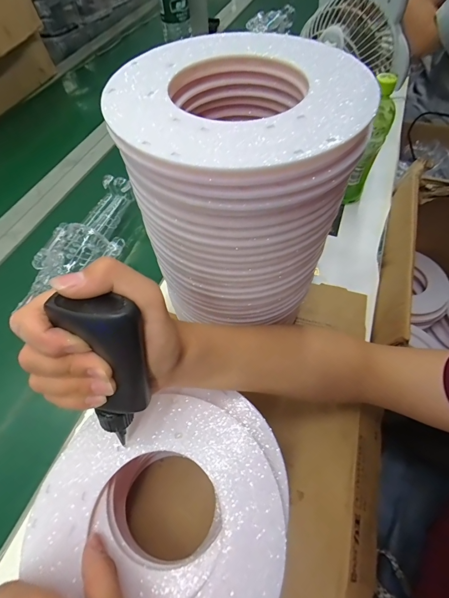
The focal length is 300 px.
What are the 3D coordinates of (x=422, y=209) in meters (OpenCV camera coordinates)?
(0.418, -0.189, 0.633)

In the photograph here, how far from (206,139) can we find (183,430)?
0.23 meters

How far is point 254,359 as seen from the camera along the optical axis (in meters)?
0.27

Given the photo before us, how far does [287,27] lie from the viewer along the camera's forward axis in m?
1.01

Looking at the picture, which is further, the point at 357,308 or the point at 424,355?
the point at 357,308

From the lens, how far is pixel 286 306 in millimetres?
346

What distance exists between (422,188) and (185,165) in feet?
2.04

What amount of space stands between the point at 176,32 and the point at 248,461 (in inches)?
45.71

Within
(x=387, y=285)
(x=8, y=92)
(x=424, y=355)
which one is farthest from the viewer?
(x=8, y=92)

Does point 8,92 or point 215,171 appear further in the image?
point 8,92

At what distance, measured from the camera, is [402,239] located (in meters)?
0.48

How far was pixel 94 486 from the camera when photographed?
24.7cm

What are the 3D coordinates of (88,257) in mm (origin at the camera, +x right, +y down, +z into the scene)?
(-225, -69, 497)

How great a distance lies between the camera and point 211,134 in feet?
0.61

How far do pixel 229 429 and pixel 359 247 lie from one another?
1.351 feet

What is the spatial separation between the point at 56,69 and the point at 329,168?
115.2 centimetres

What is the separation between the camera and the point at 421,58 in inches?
37.45

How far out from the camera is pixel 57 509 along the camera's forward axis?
23.5 centimetres

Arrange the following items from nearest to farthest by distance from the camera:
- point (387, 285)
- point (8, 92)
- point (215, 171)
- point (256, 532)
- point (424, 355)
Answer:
point (215, 171)
point (256, 532)
point (424, 355)
point (387, 285)
point (8, 92)

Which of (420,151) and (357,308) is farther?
(420,151)

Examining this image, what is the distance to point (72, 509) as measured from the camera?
0.24 m

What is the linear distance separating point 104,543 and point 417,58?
4.581 feet

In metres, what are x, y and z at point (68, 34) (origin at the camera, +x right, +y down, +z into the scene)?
(-0.495, -0.839, 0.954)
